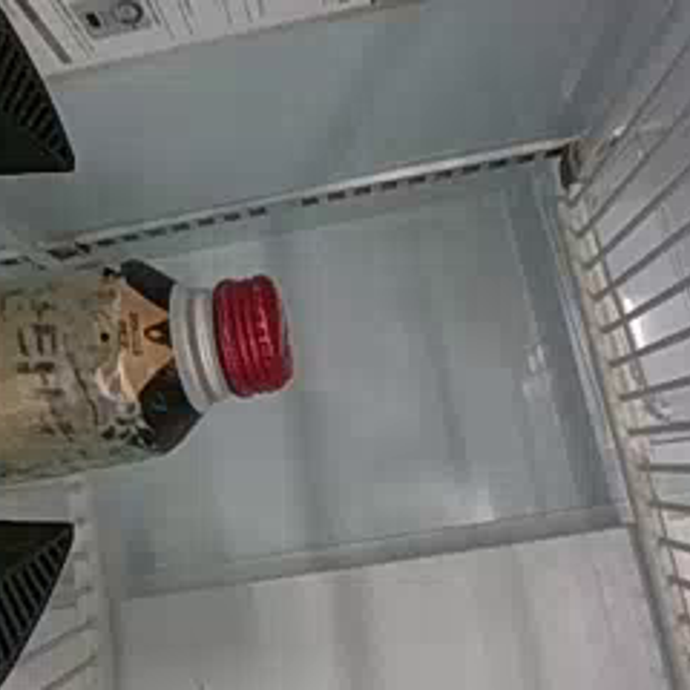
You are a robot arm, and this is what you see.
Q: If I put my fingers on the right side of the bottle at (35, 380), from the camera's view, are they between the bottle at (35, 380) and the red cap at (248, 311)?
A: yes
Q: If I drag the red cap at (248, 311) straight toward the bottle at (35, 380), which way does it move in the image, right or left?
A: left
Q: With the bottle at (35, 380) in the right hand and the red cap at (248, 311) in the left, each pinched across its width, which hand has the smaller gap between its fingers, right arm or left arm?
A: left arm
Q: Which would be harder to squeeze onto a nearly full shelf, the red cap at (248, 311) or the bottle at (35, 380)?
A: the bottle
